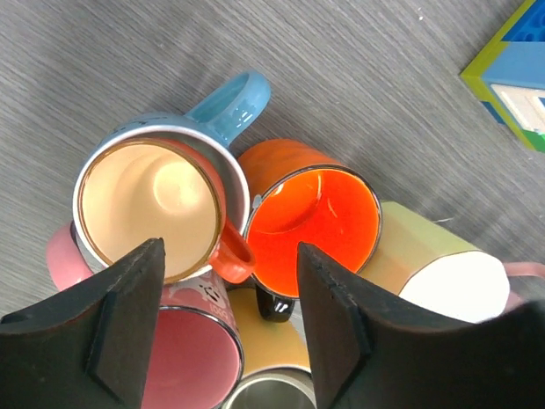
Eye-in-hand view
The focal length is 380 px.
### In terms of horizontal position, is the light blue cup located at (x=208, y=127) to the right of the gripper? Yes or no?
No.

### In the photo, is the bright orange cup located at (x=314, y=200) further right or further left than the light blue cup located at (x=208, y=127)?
Right.

### Would the fingertips move past the light blue cup located at (x=208, y=127) with the gripper advancing 3 centimetres? Yes or no?
No.

### Seen from the camera, does the bright orange cup located at (x=314, y=200) have to move closer or farther to get over to the light blue cup located at (x=208, y=127)?
Closer.

### With the bright orange cup located at (x=314, y=200) as the fixed target, is the light blue cup located at (x=208, y=127) moved down or up in the image?
Down.

